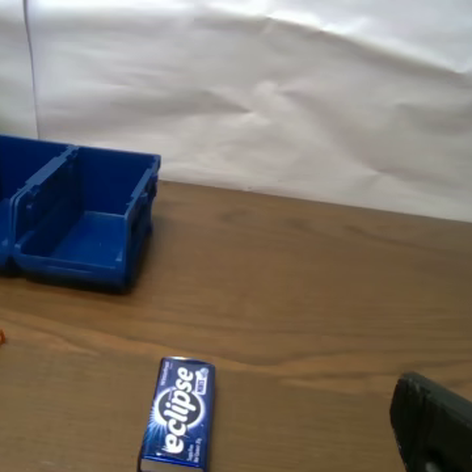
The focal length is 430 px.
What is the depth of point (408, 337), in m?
0.381
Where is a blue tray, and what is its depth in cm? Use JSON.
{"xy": [32, 205], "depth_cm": 38.1}
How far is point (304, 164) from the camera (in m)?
0.590
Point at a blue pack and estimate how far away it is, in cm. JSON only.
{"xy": [175, 445], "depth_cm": 24.1}
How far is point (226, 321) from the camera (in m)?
0.373
